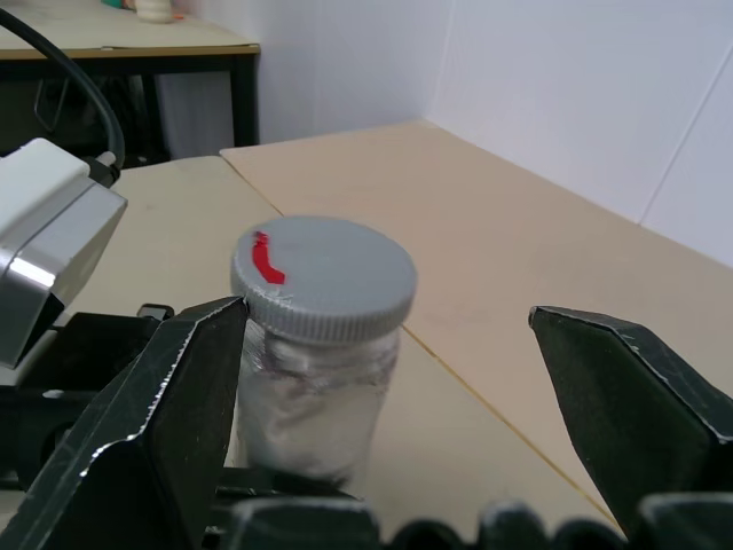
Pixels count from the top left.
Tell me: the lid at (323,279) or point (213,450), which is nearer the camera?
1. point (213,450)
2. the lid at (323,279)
1.
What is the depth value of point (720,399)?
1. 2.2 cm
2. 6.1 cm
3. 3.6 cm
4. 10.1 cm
2.
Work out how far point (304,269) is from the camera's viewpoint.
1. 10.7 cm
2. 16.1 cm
1.
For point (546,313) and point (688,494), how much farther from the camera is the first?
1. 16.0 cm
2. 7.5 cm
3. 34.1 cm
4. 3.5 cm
4.
